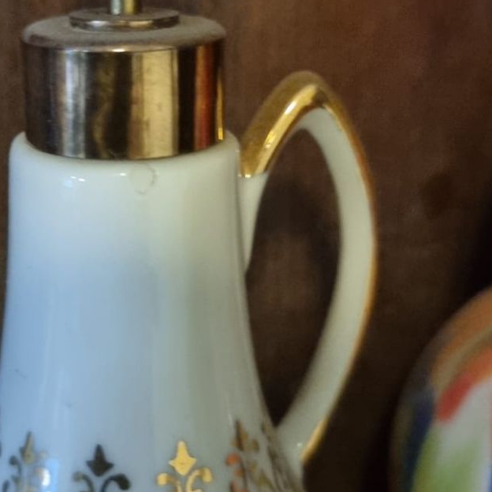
The span of the gold handle on bottle at 355,240 along its longest direction is 4.6 centimetres.
Edge to edge, the gold handle on bottle at 355,240 spans 1.5 centimetres.
